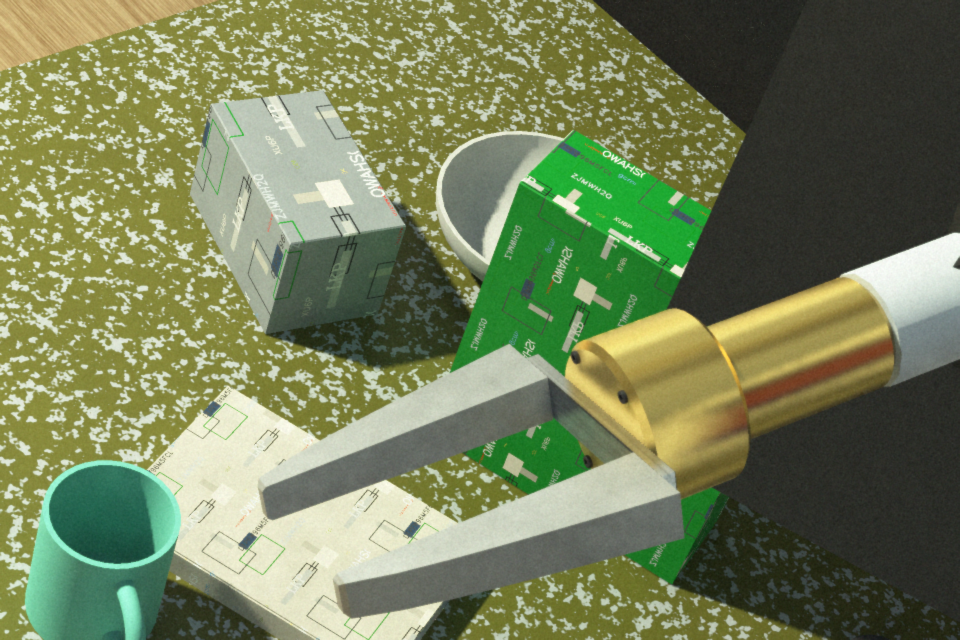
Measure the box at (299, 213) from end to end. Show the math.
Actual span ≈ 14.9 cm
Edges: (238, 100), (355, 317)
Span in the image = sqrt((355 - 238)^2 + (317 - 100)^2) = 247 px
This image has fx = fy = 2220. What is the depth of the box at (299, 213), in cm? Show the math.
Distance from the camera = focal length * actual span / span in the image = 2220 * 14.9 / 247 = 133.9 cm
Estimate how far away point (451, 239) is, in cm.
137.7
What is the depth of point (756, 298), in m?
1.066
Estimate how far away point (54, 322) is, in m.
1.293
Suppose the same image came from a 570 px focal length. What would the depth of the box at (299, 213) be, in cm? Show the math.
Distance from the camera = focal length * actual span / span in the image = 570 * 14.9 / 247 = 34.4 cm
